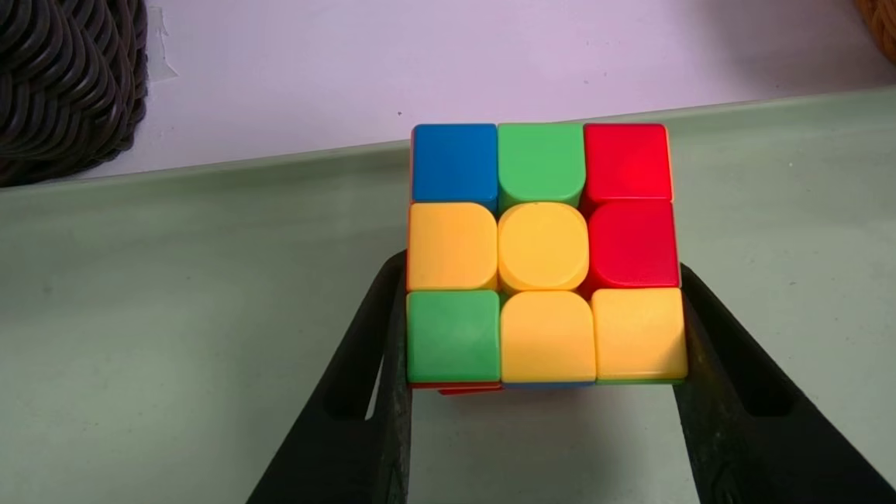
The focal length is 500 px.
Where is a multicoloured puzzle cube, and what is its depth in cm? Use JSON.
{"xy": [542, 249], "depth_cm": 10.4}
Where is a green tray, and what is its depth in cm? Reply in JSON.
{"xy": [156, 326], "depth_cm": 15.6}
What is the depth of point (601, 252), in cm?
10.3
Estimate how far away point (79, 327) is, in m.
0.16
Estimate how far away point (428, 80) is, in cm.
17.8
